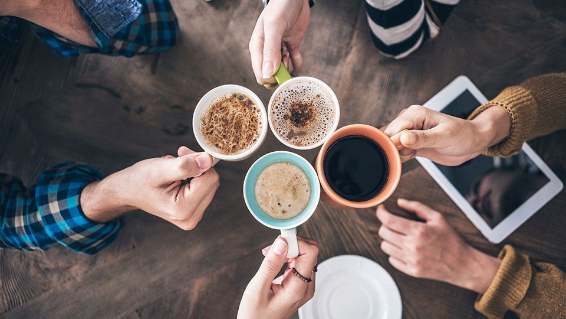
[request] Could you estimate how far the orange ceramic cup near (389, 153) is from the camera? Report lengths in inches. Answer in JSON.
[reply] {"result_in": 17.9}
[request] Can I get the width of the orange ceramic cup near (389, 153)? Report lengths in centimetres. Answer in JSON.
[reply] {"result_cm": 9.2}
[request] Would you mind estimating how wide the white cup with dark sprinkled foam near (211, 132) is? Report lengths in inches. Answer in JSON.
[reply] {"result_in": 3.5}
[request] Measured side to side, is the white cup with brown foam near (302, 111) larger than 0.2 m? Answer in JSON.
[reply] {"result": false}
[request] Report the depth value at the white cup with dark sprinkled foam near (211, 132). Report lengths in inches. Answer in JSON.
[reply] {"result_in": 19.1}
